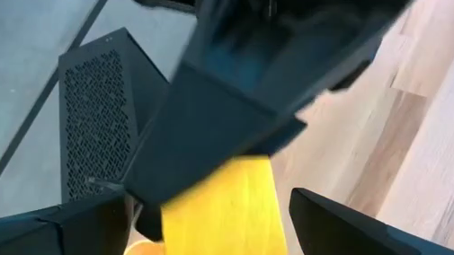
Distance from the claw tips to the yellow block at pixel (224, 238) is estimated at 22 mm.
